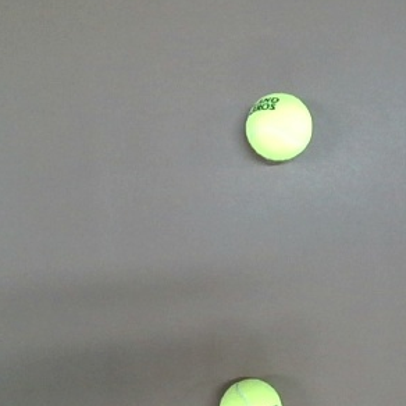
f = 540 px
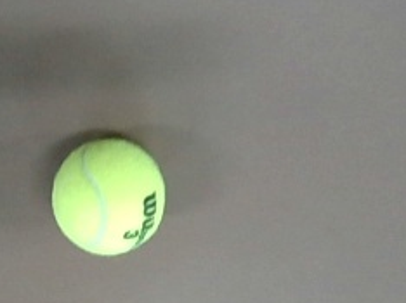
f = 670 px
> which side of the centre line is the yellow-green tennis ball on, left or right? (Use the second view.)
Left.
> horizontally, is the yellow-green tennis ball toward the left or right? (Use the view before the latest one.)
Right.
